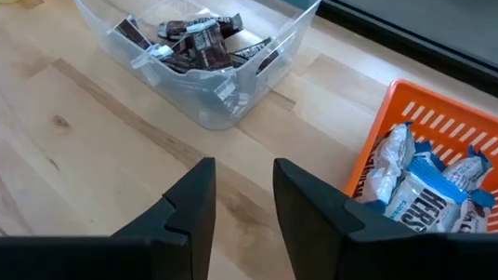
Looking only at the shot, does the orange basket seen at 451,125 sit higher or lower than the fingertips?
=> The orange basket seen at 451,125 is higher in the shot.
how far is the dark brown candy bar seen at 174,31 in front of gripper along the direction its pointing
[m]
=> Approx. 0.223 m.
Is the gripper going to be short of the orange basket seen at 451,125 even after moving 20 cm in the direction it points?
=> no
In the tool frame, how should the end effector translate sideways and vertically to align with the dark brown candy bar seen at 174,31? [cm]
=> It's 6.0 cm to the left and 3.6 cm up.
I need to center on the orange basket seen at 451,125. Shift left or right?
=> The orange basket seen at 451,125? right.
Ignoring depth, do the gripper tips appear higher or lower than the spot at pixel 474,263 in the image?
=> The gripper tips are higher in the image.
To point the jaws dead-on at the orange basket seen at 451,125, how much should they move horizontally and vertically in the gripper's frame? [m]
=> The sideways and vertical offset from the gripper's axis to the orange basket seen at 451,125 is 0.155 m to the right and 0.021 m down.
